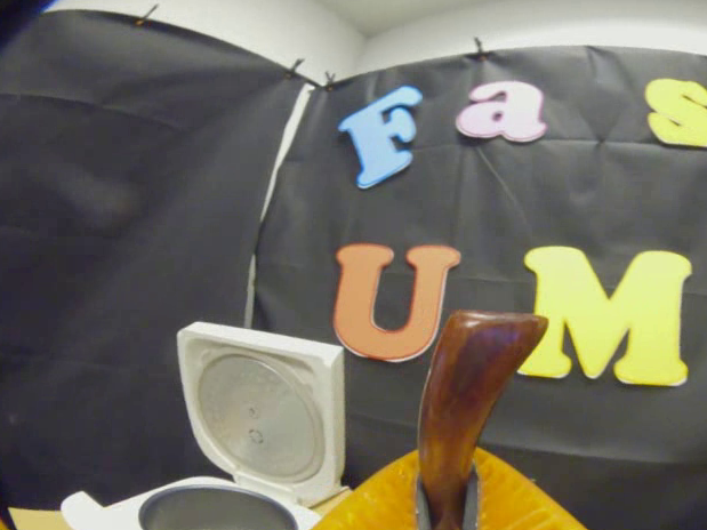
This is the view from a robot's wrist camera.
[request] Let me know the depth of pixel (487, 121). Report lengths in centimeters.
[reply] 80.8
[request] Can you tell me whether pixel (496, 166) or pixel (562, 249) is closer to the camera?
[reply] pixel (562, 249)
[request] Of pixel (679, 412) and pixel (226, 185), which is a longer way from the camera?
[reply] pixel (226, 185)
